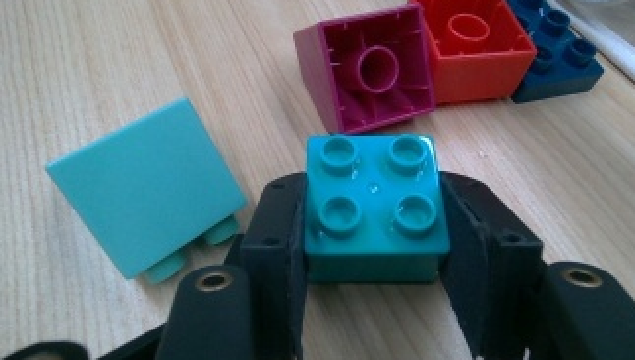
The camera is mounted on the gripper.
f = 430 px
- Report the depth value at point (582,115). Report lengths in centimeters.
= 14.2
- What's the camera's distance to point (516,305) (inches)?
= 2.7
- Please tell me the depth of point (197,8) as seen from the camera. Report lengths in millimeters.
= 163
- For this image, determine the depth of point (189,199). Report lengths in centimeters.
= 9.8
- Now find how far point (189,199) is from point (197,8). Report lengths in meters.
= 0.097
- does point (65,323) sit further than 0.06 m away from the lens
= yes
